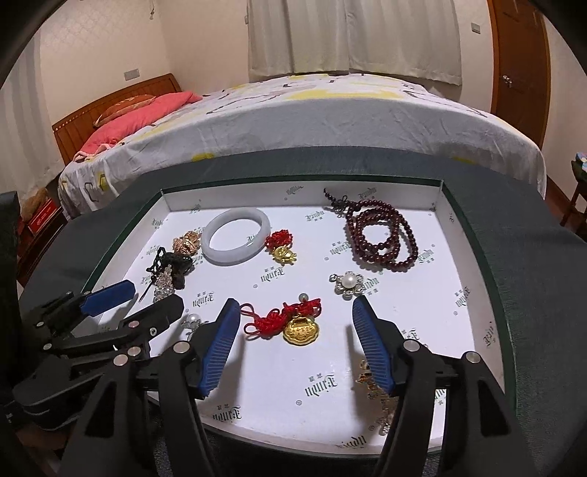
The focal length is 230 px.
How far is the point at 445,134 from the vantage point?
31.9 cm

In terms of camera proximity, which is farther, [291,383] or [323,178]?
[323,178]

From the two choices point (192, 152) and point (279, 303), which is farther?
point (192, 152)

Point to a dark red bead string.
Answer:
(382, 233)

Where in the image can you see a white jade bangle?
(239, 240)

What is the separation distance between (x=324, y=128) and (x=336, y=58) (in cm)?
140.7

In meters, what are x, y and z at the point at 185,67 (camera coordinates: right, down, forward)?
(-1.054, -1.684, 1.419)

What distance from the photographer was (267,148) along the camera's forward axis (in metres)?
0.429

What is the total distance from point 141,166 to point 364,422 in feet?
2.470

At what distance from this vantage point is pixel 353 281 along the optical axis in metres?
0.152

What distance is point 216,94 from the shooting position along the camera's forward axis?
1.326 metres

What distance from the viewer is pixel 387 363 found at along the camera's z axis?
0.223ft

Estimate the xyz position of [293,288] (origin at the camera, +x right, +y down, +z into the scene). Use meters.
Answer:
(-0.002, 0.031, 0.161)

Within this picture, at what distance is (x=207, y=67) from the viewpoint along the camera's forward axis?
142.1 cm

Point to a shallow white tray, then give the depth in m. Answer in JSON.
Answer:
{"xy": [433, 200], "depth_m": 0.193}

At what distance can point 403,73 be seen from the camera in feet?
3.673

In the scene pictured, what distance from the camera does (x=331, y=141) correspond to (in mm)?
391

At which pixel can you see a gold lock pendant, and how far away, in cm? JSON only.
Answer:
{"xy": [299, 327], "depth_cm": 13.5}

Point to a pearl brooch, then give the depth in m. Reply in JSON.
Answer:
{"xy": [349, 284], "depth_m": 0.151}

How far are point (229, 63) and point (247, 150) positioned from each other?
172.8cm

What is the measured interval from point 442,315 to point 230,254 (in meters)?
0.171
